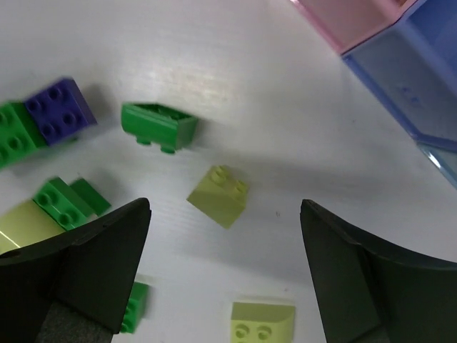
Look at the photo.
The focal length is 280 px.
[request] If the items were numbered upward starting from the bottom of the picture, which of the dark green brick located at (159, 126) or the lime sloped brick located at (218, 195) gets the smaller number?
1) the dark green brick
2) the lime sloped brick
[reply] 2
[request] I want a half-size crop that includes the dark green brick located at (159, 126). Which half do I discard, right or left?
1) left
2) right
[reply] 2
[request] Suppose the photo is turned upside down. Does the lime sloped brick located at (218, 195) end up nearer the top than the dark green brick located at (159, 126)?
1) yes
2) no
[reply] 1
